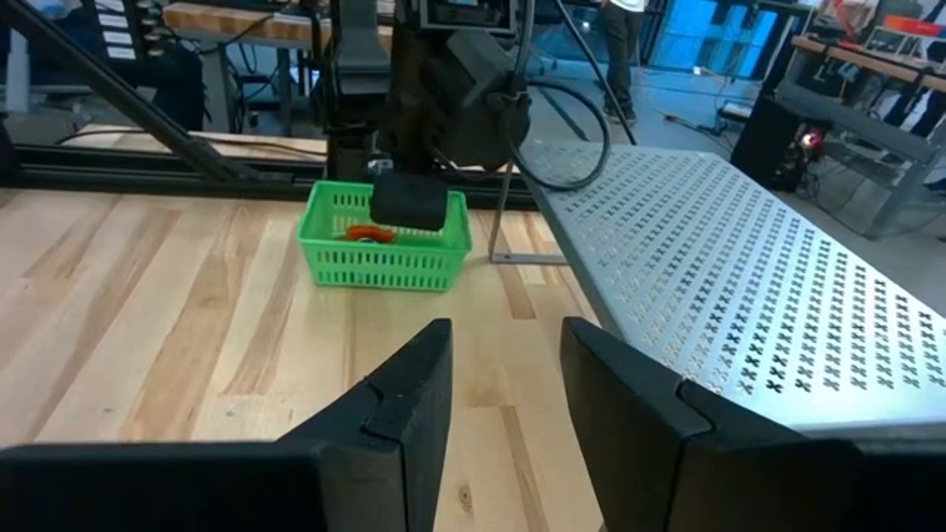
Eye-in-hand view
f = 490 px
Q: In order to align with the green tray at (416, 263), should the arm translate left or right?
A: My answer: left.
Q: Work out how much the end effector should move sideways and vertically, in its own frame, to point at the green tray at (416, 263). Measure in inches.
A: Move 2.4 in to the left and 3.8 in down.
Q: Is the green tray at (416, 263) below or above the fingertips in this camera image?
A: The green tray at (416, 263) appears above the fingertips in the camera image.
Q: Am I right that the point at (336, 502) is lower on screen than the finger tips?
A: Yes.
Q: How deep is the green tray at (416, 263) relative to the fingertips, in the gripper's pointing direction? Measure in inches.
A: About 12.3 in.
